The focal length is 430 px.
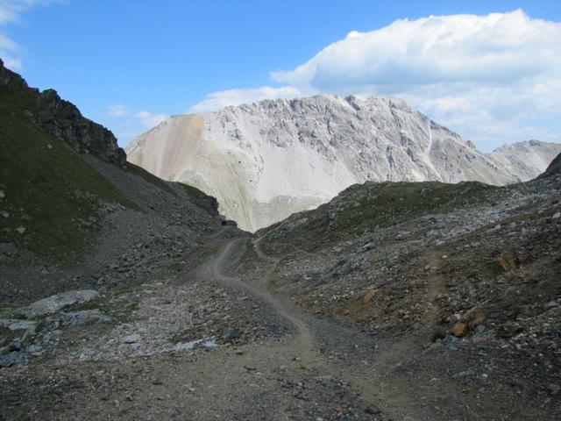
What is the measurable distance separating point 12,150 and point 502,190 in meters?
62.6

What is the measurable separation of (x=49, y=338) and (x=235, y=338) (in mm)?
12585

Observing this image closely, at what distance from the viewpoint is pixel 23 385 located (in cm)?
1531

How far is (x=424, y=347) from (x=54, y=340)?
21.5 meters

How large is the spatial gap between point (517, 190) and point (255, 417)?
4022 centimetres

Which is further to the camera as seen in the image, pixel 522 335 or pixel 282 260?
pixel 282 260

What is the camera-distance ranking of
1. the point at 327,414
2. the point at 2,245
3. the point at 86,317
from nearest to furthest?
1. the point at 327,414
2. the point at 86,317
3. the point at 2,245

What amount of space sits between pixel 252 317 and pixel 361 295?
21.8ft

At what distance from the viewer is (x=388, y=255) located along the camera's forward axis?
3145cm

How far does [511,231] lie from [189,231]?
202 feet

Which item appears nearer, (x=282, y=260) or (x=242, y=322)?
(x=242, y=322)

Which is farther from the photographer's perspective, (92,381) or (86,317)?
(86,317)

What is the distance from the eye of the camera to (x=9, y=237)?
46094 millimetres

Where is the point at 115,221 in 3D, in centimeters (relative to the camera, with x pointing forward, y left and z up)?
(6166, 2350, -156)

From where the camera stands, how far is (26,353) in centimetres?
2503

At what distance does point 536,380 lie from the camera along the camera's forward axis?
1330 centimetres

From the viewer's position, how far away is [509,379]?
13.7 meters

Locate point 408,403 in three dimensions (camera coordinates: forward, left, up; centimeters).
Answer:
(1434, -422, -640)

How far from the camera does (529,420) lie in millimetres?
12016

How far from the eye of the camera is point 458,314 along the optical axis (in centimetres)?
1964

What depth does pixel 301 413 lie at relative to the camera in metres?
13.8

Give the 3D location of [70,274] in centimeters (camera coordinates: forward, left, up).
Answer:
(4656, 2255, -683)

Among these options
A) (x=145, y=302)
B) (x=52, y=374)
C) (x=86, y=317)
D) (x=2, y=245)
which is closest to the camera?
(x=52, y=374)
